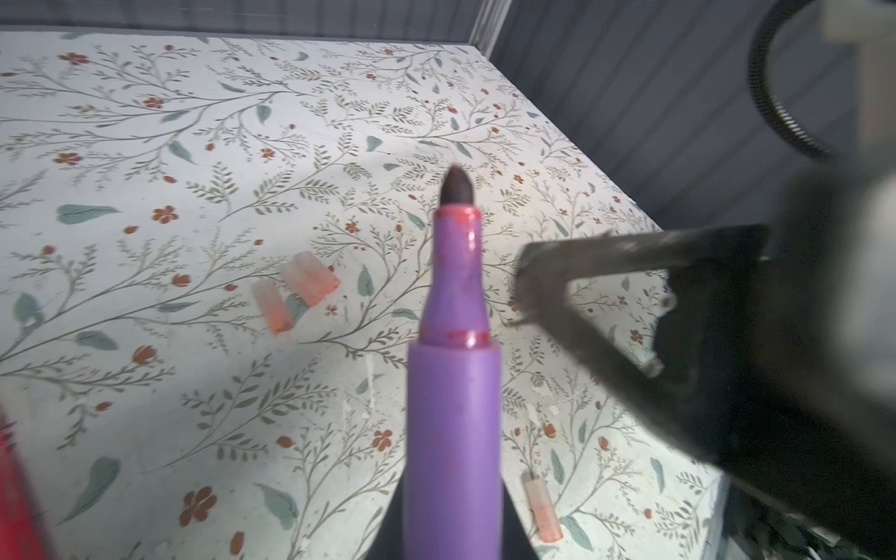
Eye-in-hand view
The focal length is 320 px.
From the translucent pinkish pen cap at (306, 275) to the purple pen at (452, 469) it is 24.1cm.
Measured across, the translucent pinkish pen cap at (306, 275) comes to 4.0cm.
The estimated depth of the purple pen from the camera is 4.2cm.
Measured from the camera, the translucent pinkish pen cap at (306, 275) is 25.2cm away.
